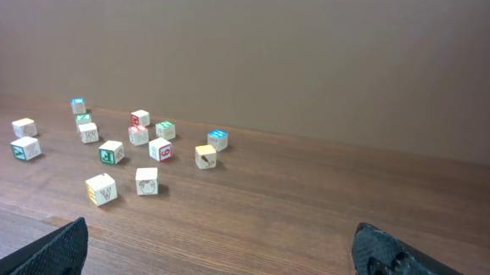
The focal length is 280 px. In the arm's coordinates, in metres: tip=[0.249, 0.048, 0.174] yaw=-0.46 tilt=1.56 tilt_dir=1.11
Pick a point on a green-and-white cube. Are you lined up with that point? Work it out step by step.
Green-and-white cube: at (110, 149)
Going straight down, the gripper lands: below the picture
Gap right in the picture ≈ -0.186 m
Gap up in the picture ≈ 0.348 m
Picture right, in the arm's axes = (cos(yaw), sin(yaw)) = (cos(-0.46), sin(-0.46)) = (0.896, -0.444)
Picture up, in the arm's axes = (-sin(yaw), cos(yaw)) = (0.444, 0.896)
Move = gap right · picture right + gap up · picture up = -0.186 · (0.896, -0.444) + 0.348 · (0.444, 0.896) = (-0.012, 0.394) m
Goal = tip + move = (0.249, 0.048) + (-0.012, 0.394) = (0.237, 0.442) m
Distance to move = √((-0.012)² + 0.394²) = 0.394 m
Lined up (within 0.02 m)? 0.394 ≥ 0.02, so no
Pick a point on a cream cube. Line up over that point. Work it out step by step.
Cream cube: at (101, 183)
Going straight down, the gripper lands: below the picture
Gap right in the picture ≈ -0.161 m
Gap up in the picture ≈ 0.246 m
Picture right, in the arm's axes = (cos(yaw), sin(yaw)) = (cos(-0.46), sin(-0.46)) = (0.896, -0.444)
Picture up, in the arm's axes = (-sin(yaw), cos(yaw)) = (0.444, 0.896)
Move = gap right · picture right + gap up · picture up = -0.161 · (0.896, -0.444) + 0.246 · (0.444, 0.896) = (-0.035, 0.292) m
Goal = tip + move = (0.249, 0.048) + (-0.035, 0.292) = (0.214, 0.340) m
Distance to move = √((-0.035)² + 0.292²) = 0.294 m
Lined up to begin with (within 0.02 m)? 0.294 ≥ 0.02, so no
